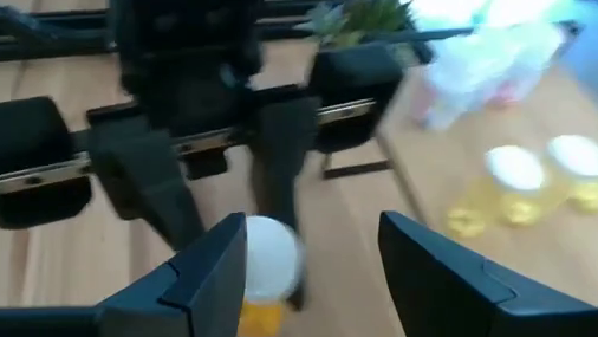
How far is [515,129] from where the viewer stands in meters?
0.301

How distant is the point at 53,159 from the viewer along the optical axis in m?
0.140

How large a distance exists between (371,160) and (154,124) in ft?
1.093

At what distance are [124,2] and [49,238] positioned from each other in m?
0.306

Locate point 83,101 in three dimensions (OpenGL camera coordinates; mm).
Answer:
(-259, 81, -445)

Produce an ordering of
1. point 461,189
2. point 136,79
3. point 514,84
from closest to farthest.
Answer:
point 136,79
point 461,189
point 514,84

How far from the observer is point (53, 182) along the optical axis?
154mm

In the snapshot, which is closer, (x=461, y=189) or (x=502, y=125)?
(x=461, y=189)

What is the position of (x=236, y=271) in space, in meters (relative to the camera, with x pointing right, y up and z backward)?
(-0.014, -0.024, -0.088)

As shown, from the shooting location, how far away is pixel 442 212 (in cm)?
24.7

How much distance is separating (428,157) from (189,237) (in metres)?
0.190

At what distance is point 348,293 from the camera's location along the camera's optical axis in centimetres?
35.8

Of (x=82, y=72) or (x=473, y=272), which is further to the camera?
(x=82, y=72)

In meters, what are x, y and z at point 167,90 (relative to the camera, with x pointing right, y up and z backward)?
(-0.054, 0.032, -0.155)

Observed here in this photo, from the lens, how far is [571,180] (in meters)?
0.204

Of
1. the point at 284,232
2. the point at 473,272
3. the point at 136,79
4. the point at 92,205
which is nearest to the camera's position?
the point at 473,272

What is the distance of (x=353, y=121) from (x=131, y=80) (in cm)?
10.4

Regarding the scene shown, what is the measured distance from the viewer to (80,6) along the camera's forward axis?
542 mm

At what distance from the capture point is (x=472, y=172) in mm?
270

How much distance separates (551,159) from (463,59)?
0.266 ft

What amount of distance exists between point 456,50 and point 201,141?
17.8cm

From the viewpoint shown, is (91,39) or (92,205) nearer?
(92,205)

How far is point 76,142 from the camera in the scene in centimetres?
14.2
